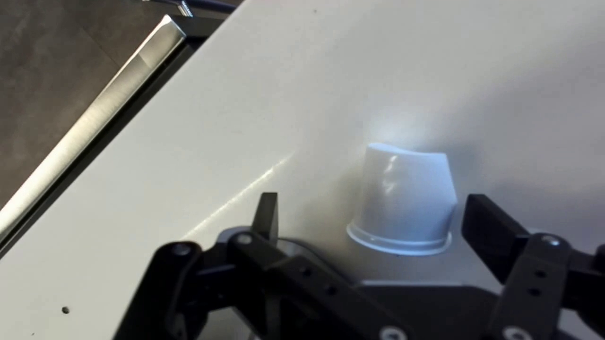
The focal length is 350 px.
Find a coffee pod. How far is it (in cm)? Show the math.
Pixel: (404, 198)
Edges: (395, 254), (413, 152)
Apparent size = √((413 − 395)² + (254 − 152)²) = 104 px
Physical size ≈ 5.0 cm
Distance from the camera = focal length × physical size ÷ apparent size = 350 × 5.0 ÷ 104 = 16.8 cm
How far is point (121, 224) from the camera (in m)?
0.238
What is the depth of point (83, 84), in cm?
117.7
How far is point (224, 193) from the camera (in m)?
0.216
